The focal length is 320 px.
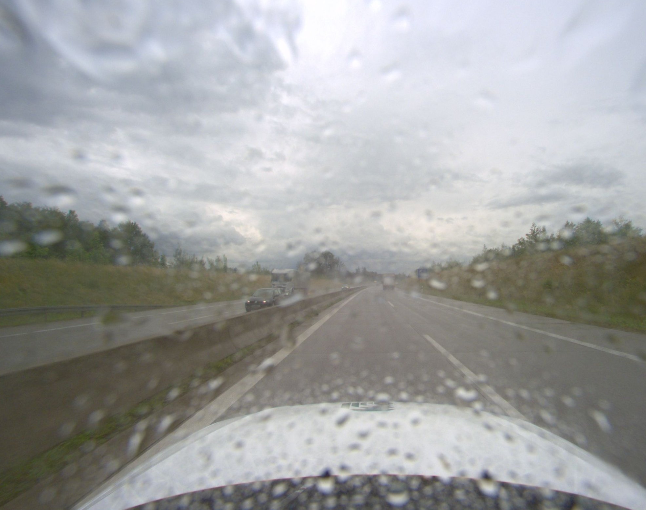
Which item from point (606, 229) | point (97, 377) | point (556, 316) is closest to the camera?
point (97, 377)

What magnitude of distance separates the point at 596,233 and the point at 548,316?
62.2ft

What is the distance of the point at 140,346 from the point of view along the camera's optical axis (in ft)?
15.5

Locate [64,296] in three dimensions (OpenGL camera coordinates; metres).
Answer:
(-17.26, -2.88, -23.98)

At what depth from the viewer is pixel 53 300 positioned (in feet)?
72.8

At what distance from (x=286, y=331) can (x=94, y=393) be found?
22.9 feet

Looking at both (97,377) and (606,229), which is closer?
(97,377)

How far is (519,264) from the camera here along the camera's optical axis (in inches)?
1310

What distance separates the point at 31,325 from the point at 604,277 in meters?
28.8

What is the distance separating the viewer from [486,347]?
23.0 ft

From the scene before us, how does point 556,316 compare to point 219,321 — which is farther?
point 556,316

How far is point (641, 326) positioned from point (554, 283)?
39.8ft

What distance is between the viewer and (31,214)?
6182 centimetres

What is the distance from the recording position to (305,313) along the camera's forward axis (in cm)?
1535

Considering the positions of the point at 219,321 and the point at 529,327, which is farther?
the point at 529,327

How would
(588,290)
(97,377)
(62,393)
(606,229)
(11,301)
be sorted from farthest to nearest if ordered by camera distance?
(606,229)
(11,301)
(588,290)
(97,377)
(62,393)

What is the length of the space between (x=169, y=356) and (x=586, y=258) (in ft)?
89.8

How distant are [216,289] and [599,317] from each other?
41.7m

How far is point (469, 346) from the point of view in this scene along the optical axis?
23.7 feet

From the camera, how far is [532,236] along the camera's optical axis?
117 ft

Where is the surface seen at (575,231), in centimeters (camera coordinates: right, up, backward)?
(2604, 249, -2998)

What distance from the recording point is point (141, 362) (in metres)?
4.56

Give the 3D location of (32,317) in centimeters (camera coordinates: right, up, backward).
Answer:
(-1619, -361, -2008)
